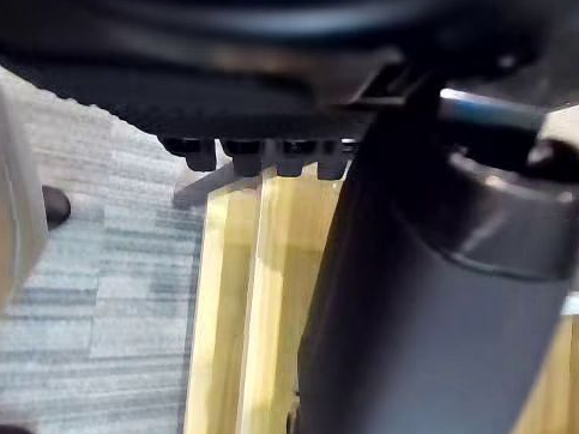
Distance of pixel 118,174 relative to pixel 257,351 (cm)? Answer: Straight line: 35.7 cm.
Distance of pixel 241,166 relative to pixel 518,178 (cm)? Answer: Straight line: 8.8 cm.
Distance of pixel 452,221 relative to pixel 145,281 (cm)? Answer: Straight line: 56.1 cm.
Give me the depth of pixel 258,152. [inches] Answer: 4.1 in, roughly.
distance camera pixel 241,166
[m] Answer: Its depth is about 0.116 m.
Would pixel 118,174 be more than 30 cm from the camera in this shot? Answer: yes
